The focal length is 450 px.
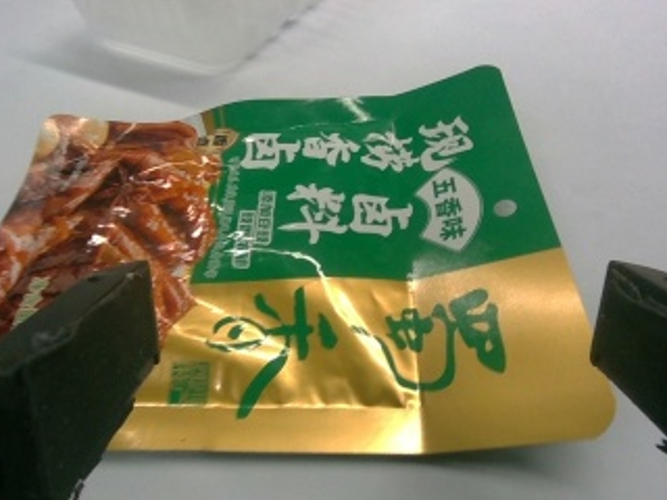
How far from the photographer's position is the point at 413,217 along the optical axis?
18.0 centimetres

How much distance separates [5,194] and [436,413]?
0.756 ft

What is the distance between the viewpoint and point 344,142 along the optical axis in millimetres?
206

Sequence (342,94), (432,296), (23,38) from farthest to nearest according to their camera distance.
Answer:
(23,38) > (342,94) > (432,296)

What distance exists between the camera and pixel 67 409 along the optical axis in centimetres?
6.3

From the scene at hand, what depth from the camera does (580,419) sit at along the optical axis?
121 mm

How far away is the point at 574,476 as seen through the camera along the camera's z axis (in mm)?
138

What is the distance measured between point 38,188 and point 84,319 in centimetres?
17.7

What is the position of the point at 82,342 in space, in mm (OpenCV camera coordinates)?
(-37, 14, 66)

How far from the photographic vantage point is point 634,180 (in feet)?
0.674

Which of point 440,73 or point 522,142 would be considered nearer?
point 522,142

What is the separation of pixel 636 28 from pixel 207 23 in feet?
0.857

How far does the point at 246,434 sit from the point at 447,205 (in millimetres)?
110

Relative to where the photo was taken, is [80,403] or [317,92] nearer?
[80,403]

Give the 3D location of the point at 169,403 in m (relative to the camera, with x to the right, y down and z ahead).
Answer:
(-0.053, 0.050, 0.148)

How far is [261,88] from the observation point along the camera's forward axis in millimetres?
267

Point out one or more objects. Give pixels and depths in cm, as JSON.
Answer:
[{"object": "packet", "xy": [353, 282], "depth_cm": 16.6}]

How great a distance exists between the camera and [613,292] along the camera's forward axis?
0.083 meters
